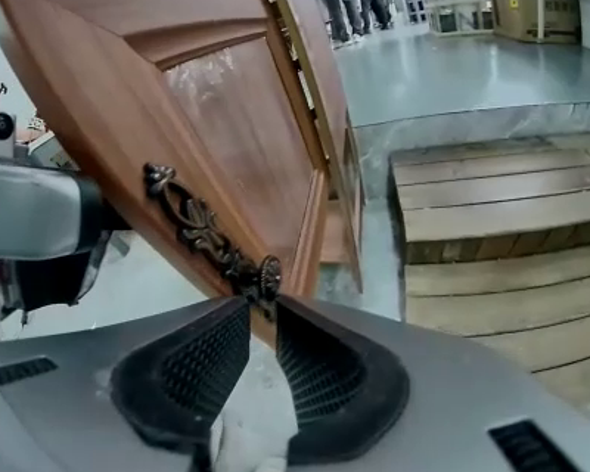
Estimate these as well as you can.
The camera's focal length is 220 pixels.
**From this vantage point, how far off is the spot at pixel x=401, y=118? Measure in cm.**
~59.6 cm

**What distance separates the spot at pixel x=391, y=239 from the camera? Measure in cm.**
~70.7 cm

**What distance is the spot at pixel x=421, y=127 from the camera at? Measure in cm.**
~58.4 cm

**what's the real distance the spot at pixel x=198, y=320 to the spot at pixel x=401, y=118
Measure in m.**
~0.740 m

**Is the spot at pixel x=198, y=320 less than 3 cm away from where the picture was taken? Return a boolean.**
false

